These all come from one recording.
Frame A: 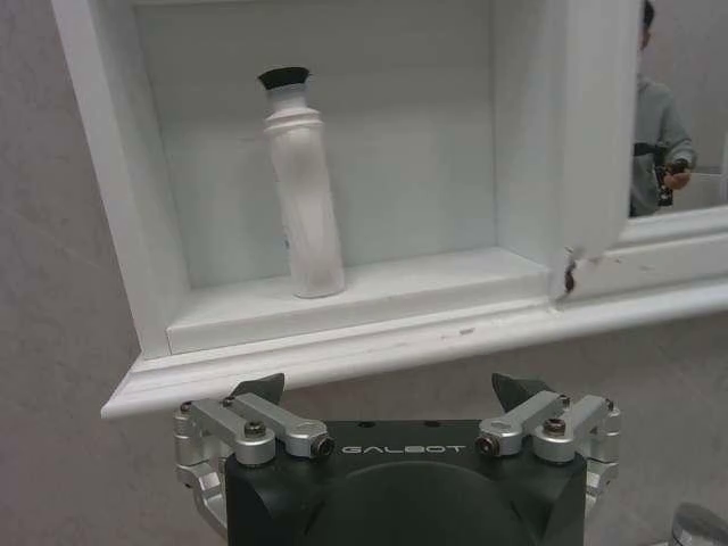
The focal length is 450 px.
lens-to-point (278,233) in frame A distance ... 365 mm
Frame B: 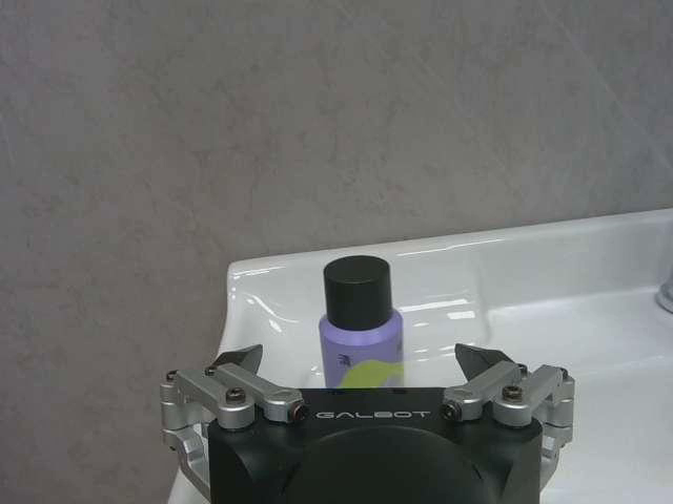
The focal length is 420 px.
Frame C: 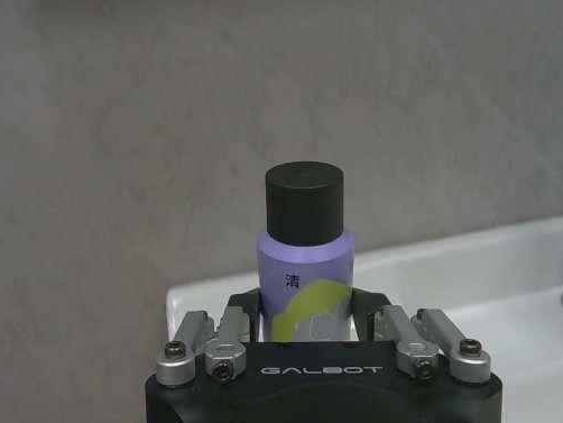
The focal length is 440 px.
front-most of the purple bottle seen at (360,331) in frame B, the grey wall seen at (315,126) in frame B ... The purple bottle
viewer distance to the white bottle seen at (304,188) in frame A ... 282 mm
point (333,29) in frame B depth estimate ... 310 mm
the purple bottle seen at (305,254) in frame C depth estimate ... 183 mm
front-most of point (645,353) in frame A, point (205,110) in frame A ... Point (205,110) in frame A
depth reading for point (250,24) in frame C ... 353 mm
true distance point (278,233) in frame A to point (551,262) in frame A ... 209 mm
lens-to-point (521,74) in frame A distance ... 319 mm
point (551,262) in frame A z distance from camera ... 311 mm
